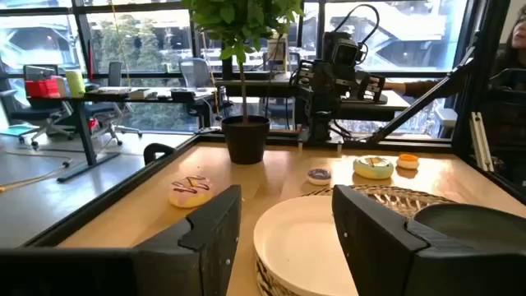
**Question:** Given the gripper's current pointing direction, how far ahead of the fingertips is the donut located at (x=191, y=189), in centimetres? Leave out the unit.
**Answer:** 29.3

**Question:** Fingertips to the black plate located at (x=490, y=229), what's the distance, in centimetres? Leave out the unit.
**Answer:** 38.0

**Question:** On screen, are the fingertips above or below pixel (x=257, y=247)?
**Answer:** above

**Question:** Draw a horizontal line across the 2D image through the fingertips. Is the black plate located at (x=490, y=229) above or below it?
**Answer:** below

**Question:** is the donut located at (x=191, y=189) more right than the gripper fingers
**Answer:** no

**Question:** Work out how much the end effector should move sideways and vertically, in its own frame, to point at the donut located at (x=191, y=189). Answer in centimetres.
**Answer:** left 13.4; down 15.4

